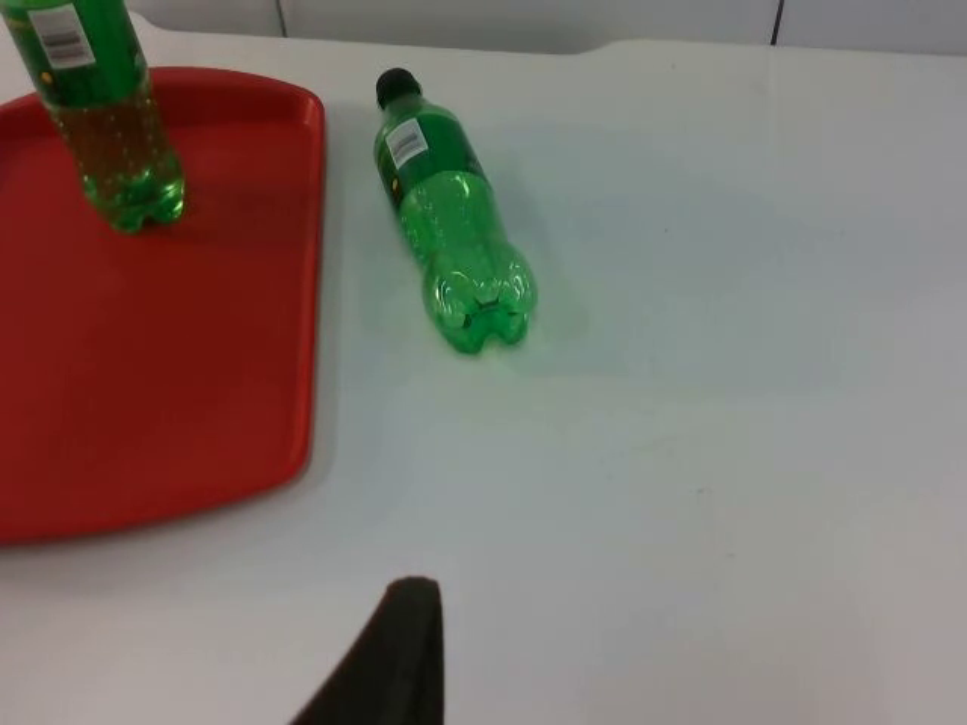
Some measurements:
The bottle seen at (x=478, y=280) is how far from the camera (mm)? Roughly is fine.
about 487 millimeters
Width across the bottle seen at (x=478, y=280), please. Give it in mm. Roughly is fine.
about 56 millimeters
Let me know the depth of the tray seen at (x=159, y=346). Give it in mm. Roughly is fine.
about 528 millimeters
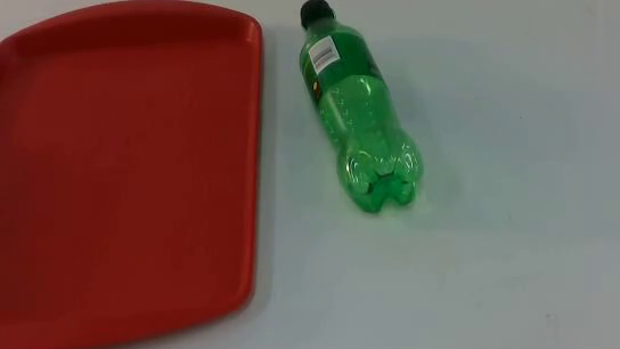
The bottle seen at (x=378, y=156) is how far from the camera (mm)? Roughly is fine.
about 488 millimeters
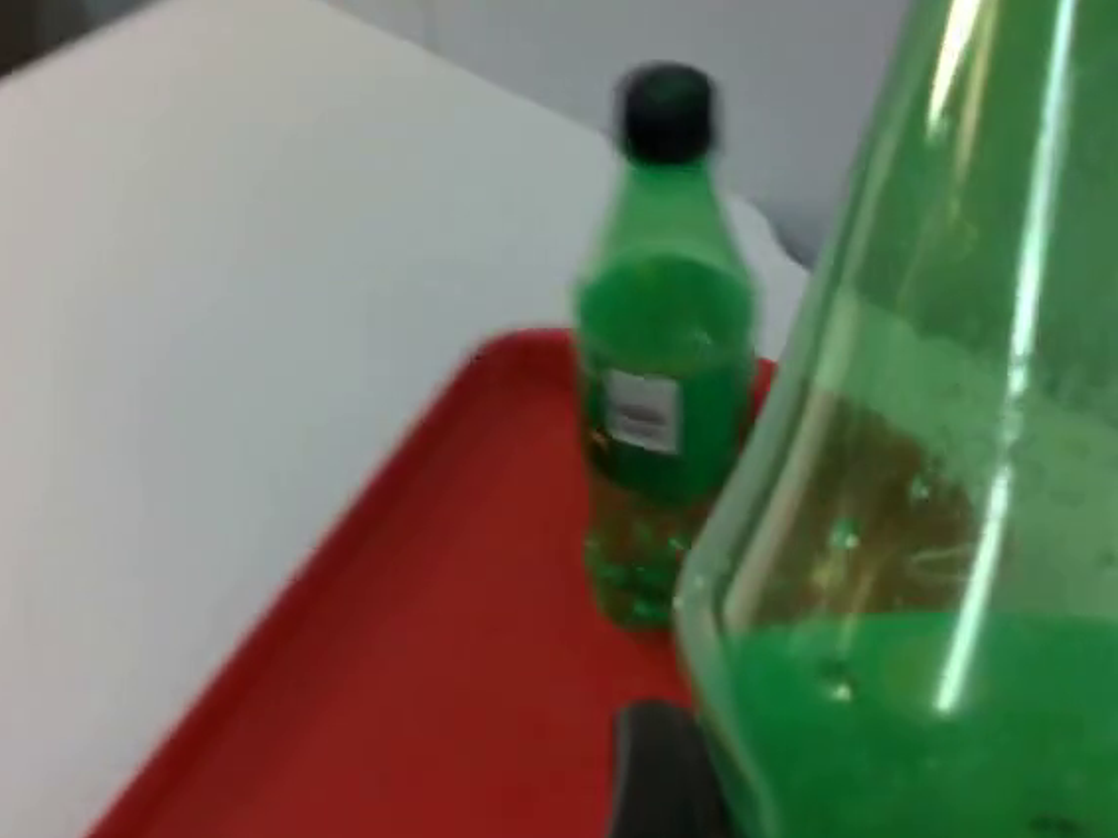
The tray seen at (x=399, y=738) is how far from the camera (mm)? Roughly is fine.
about 484 millimeters
